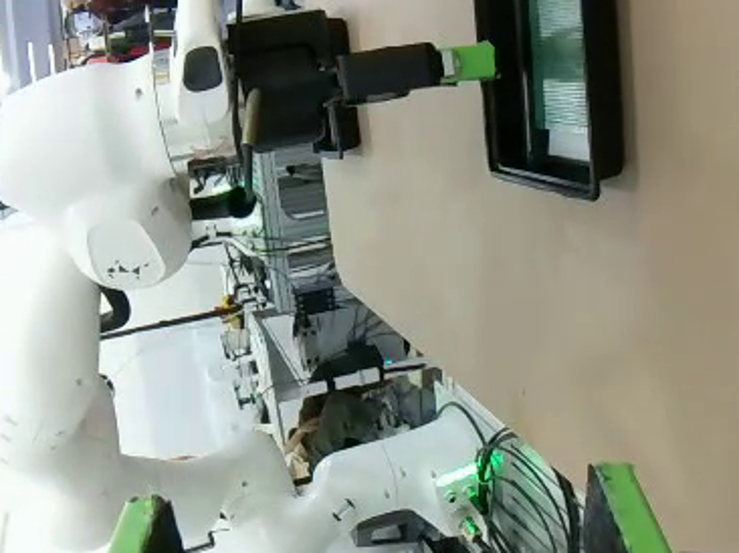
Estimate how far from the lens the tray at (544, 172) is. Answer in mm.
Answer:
about 478 mm
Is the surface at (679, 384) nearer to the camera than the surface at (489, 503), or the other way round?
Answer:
the surface at (679, 384)
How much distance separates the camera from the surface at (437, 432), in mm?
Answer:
about 1092 mm
